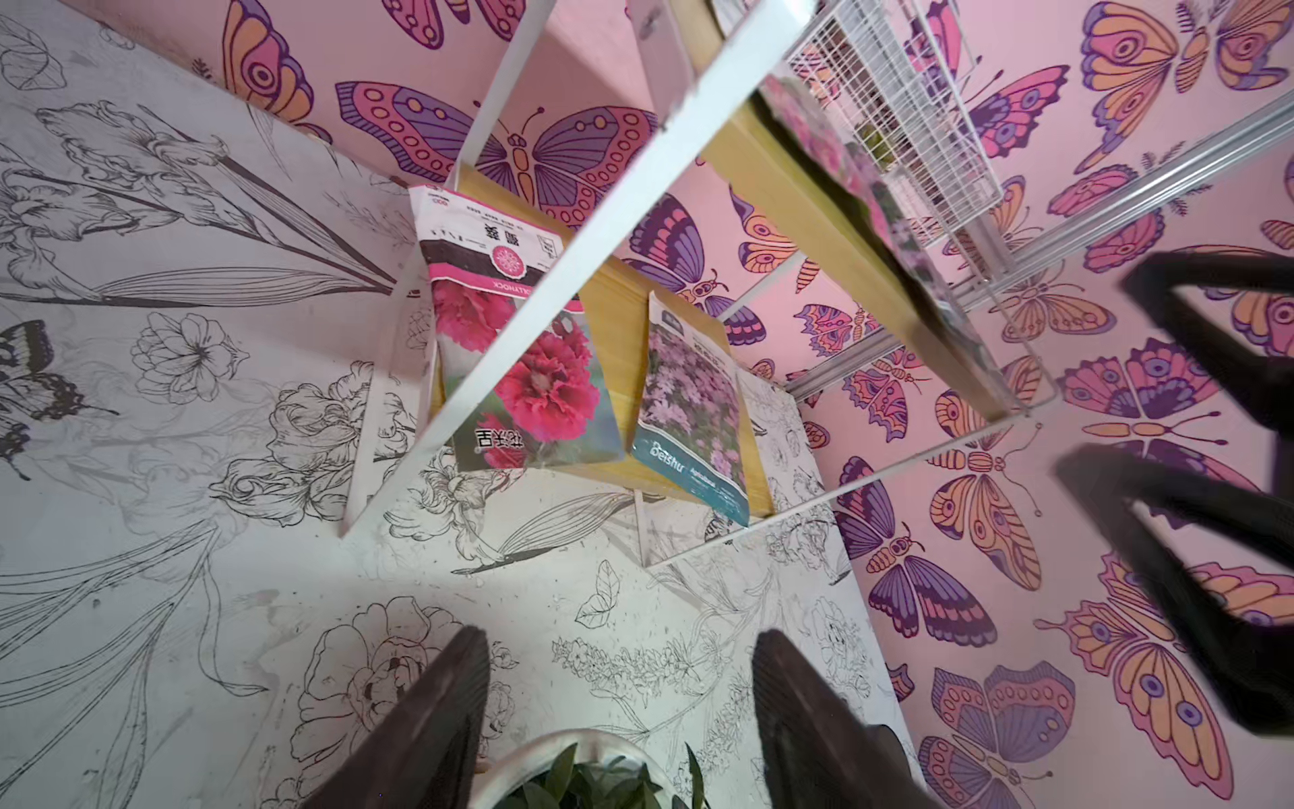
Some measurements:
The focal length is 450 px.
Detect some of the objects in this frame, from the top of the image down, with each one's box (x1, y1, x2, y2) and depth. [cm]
1. white metal rack: [346, 0, 1057, 556]; 8.8 cm
2. pink flower seed packet: [410, 186, 624, 471]; 25.6 cm
3. pink flower seed packet: [632, 293, 749, 525]; 31.9 cm
4. white plant pot: [468, 729, 675, 809]; 19.2 cm

